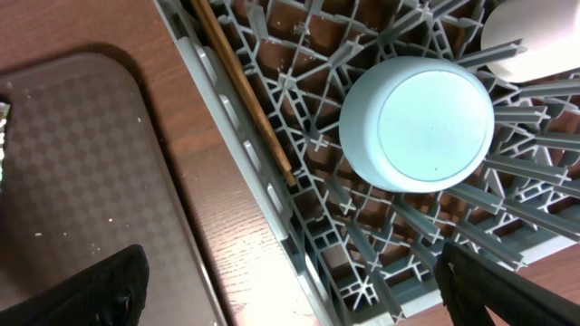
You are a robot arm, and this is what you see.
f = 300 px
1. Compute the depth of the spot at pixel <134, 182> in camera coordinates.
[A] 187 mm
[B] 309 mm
[B] 309 mm
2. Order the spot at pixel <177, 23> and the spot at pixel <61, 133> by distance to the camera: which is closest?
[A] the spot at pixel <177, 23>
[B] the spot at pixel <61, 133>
[A] the spot at pixel <177, 23>
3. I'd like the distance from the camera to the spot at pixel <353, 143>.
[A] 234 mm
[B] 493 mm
[A] 234 mm
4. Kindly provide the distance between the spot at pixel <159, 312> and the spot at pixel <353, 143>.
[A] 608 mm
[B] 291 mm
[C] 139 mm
[B] 291 mm
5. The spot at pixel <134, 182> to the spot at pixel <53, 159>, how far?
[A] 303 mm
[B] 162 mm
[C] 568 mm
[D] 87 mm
[D] 87 mm
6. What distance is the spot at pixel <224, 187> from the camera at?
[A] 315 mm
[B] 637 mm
[A] 315 mm
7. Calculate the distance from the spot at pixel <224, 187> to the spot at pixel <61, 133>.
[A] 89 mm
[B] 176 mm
[B] 176 mm
